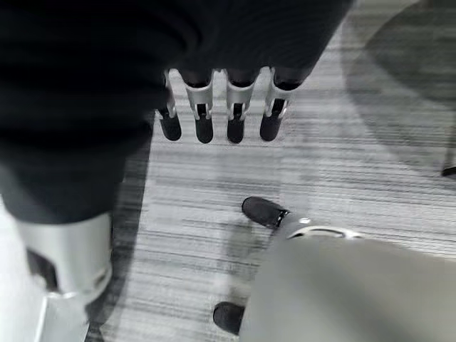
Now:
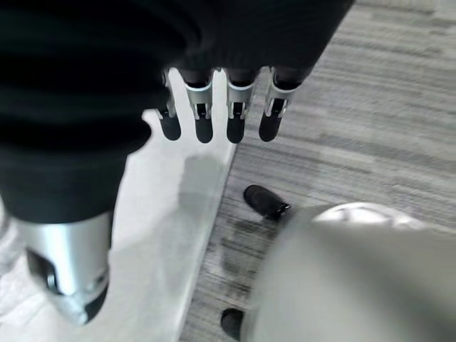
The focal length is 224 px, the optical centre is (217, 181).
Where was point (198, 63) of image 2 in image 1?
on the gripper
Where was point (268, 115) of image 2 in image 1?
on the gripper
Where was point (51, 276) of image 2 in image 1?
on the gripper
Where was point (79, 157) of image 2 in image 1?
on the gripper
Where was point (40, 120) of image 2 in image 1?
on the gripper
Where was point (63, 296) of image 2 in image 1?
on the gripper
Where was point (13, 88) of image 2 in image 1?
on the gripper
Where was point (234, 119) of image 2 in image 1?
on the gripper
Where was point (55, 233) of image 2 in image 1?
on the gripper
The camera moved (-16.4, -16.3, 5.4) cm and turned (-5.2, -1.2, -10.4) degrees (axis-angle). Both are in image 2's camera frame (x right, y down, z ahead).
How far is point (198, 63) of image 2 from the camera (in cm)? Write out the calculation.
Match in image 1: it moves with the camera, so can't triangulate
Depth by eye: about 7.8 cm
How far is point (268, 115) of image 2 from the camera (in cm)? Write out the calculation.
Match in image 1: it moves with the camera, so can't triangulate
Depth by eye: about 15.5 cm
